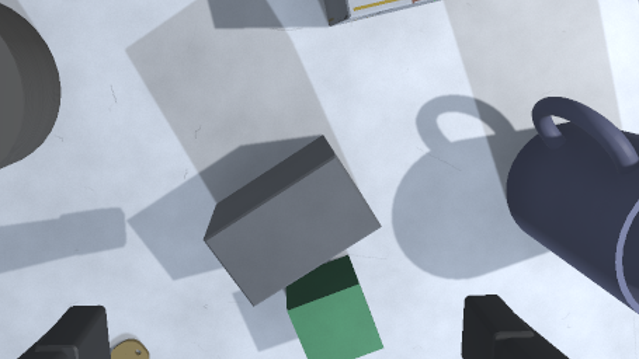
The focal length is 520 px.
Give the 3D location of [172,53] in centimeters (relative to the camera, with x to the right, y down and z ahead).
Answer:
(-8.6, -7.3, 30.3)

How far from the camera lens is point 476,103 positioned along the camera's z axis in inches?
12.84

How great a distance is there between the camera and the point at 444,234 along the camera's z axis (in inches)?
13.59

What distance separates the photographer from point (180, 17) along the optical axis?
29.9cm

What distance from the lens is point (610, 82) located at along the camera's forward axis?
330 millimetres

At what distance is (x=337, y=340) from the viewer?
30.7cm

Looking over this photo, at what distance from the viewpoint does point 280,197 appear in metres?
0.261

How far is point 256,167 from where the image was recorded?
1.062 feet

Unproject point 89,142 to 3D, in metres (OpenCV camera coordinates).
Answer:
(-0.139, -0.022, 0.311)

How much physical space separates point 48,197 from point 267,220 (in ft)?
0.494

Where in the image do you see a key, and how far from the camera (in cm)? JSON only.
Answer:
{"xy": [128, 356], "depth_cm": 34.3}

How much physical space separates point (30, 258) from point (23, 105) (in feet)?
0.379

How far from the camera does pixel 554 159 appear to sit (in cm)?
29.9

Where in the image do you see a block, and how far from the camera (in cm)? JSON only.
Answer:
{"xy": [288, 222], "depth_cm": 26.4}
